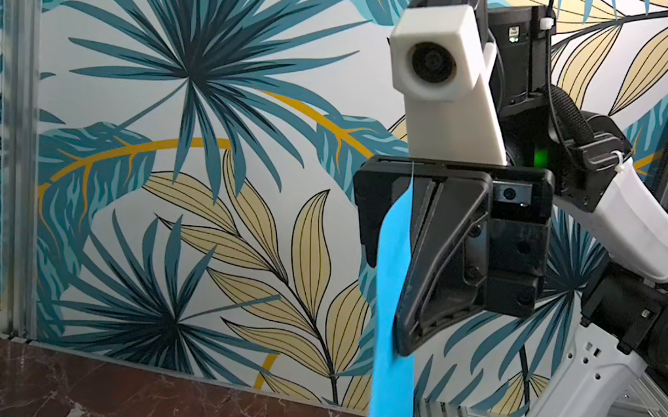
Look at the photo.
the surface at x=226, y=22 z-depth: 683 mm.
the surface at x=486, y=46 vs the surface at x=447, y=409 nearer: The surface at x=486, y=46.
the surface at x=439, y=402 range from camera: 828 mm.
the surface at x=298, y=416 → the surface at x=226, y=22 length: 599 mm.
